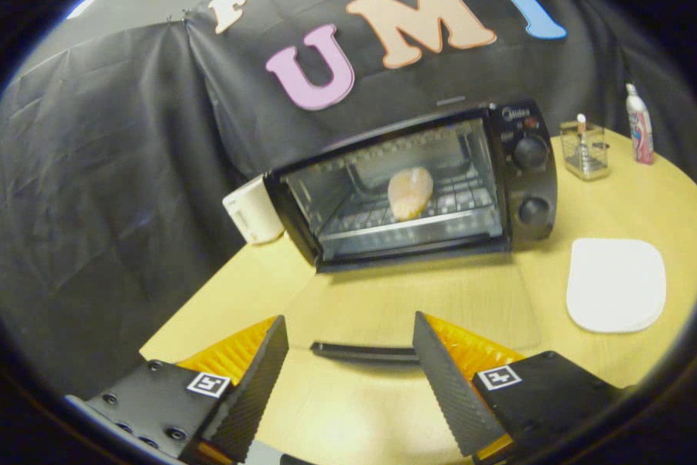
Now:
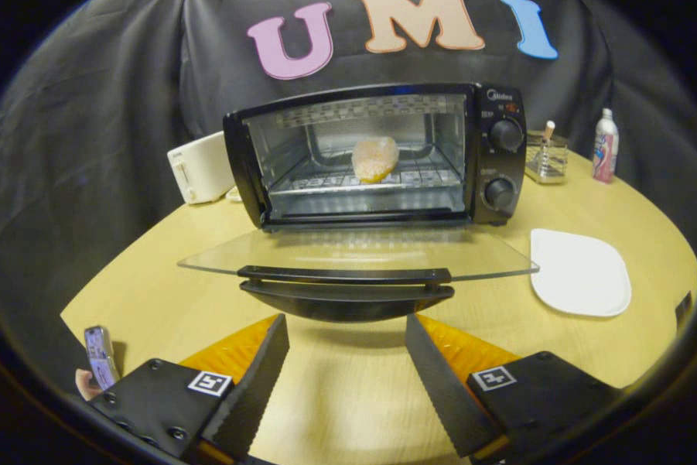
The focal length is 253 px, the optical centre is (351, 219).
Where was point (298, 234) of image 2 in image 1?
[351, 271]
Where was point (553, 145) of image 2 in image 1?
[590, 135]
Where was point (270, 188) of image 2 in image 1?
[319, 232]
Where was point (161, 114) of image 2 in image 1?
[208, 160]
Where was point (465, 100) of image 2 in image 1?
[483, 126]
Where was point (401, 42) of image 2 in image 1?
[416, 52]
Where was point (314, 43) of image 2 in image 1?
[333, 68]
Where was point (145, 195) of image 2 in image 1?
[211, 237]
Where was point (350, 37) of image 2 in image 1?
[366, 56]
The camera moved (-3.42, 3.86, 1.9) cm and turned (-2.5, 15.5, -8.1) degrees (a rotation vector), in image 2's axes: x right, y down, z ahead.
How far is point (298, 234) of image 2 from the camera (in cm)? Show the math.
Same point in image 1: (351, 271)
Lens distortion: too large to triangulate
Depth: about 33.1 cm
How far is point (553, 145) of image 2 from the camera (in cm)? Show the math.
Same point in image 1: (590, 135)
Lens distortion: too large to triangulate
Depth: about 35.0 cm
